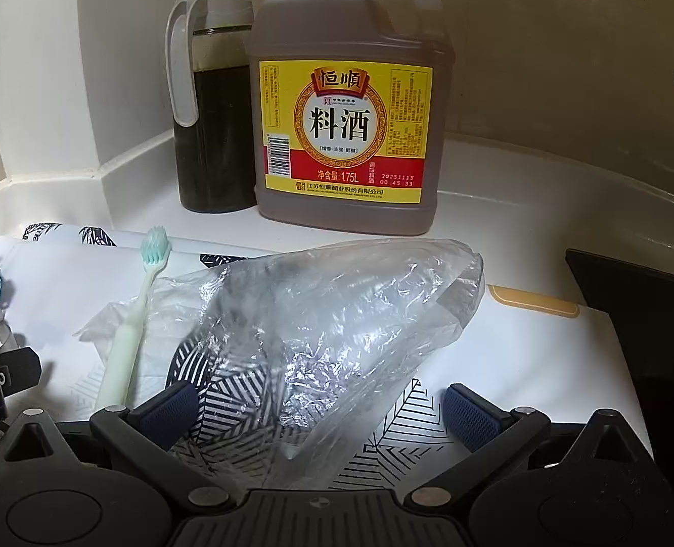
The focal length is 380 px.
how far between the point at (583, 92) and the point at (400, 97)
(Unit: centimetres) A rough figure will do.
Approx. 21 centimetres.
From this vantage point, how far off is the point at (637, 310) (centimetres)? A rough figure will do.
Approx. 20 centimetres.
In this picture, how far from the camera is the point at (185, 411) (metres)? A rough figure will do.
Approx. 0.11 metres.
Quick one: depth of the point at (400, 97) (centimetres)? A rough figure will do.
Approx. 21 centimetres.
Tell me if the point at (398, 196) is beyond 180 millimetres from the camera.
Yes.
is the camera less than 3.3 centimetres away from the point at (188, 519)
No.
